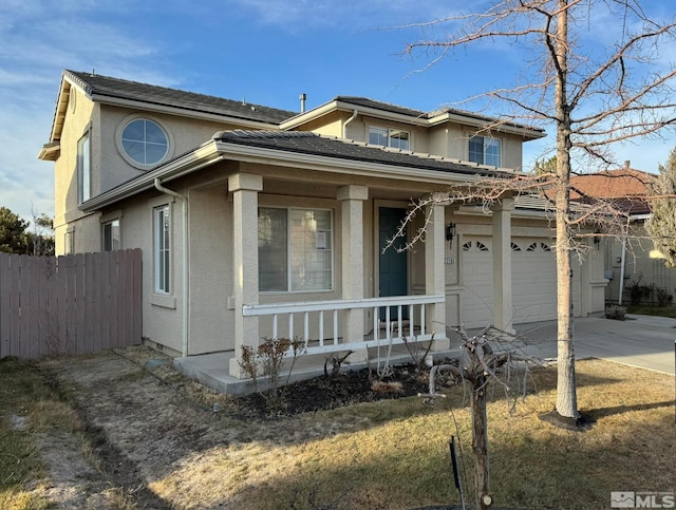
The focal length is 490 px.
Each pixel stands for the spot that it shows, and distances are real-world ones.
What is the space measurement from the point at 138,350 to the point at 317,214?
4.21m

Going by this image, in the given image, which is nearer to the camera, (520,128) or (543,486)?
(543,486)

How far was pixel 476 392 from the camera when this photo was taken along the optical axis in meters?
2.85

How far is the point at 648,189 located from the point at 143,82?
1319 centimetres

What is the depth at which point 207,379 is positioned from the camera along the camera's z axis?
644 centimetres

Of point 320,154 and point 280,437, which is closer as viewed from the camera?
point 280,437

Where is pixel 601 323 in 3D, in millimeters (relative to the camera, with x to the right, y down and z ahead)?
(6427, 1674, 11977)

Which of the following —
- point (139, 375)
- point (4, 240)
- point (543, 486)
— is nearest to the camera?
point (543, 486)

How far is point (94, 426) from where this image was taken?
5.36 meters

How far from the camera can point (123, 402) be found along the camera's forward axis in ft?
20.1

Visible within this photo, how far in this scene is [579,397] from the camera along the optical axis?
5.89 m

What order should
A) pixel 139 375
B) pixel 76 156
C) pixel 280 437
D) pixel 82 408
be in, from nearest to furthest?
1. pixel 280 437
2. pixel 82 408
3. pixel 139 375
4. pixel 76 156

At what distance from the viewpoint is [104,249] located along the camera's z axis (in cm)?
1193

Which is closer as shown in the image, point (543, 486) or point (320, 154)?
point (543, 486)

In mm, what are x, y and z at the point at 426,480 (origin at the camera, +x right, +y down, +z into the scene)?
(693, 1777, 3861)

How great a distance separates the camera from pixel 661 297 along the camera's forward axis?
16.1 m

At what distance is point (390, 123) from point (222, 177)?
22.9ft

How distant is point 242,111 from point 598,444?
12.1 metres

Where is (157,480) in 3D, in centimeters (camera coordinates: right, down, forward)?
(-148, 186, 404)

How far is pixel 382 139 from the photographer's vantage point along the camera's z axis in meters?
12.5

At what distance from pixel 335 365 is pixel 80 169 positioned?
10462mm

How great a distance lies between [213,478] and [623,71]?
214 inches

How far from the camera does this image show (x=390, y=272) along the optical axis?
9.88 meters
